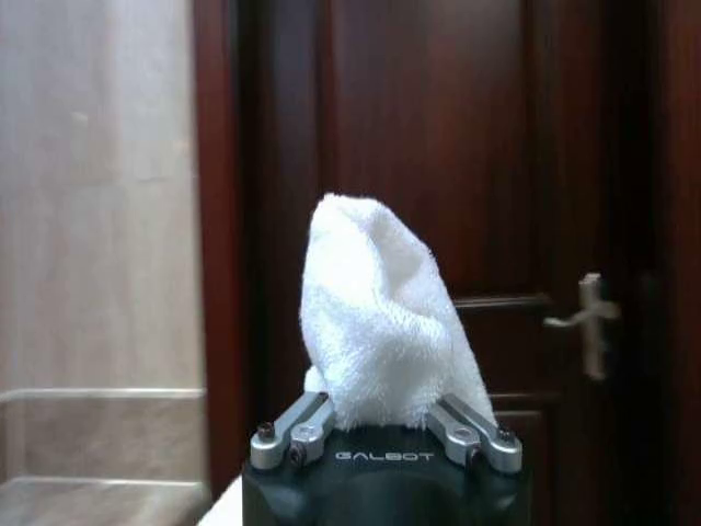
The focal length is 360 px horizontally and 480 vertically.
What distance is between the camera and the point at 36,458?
678mm

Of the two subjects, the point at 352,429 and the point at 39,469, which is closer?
the point at 352,429

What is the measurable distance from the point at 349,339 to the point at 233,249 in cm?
52.6

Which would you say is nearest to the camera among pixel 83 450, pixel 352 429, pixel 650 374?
pixel 352 429

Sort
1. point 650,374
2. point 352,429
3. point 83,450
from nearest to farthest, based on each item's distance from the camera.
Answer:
point 352,429 < point 650,374 < point 83,450

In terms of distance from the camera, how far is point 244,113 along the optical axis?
0.674 metres

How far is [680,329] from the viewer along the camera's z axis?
530 mm

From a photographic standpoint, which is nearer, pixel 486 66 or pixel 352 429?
pixel 352 429

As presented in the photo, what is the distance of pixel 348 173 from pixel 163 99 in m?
0.363

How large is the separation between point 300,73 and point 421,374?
67.4cm

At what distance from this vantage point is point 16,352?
675mm

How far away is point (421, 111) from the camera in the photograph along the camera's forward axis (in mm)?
693

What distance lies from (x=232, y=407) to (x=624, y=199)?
2.392 ft

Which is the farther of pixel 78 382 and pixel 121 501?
pixel 78 382

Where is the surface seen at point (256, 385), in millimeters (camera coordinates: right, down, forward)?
(-185, 168, 673)

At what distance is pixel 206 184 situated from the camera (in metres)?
0.623

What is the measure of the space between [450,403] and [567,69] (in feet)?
2.253

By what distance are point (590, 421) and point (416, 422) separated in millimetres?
669

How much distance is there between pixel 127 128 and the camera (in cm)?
67.7

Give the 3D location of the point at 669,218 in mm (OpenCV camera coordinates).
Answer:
(475, -54, 535)

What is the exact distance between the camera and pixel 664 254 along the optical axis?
54.3cm

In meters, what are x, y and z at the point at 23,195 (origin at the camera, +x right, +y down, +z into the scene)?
(-0.647, -0.103, 0.696)

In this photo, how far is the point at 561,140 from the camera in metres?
0.654
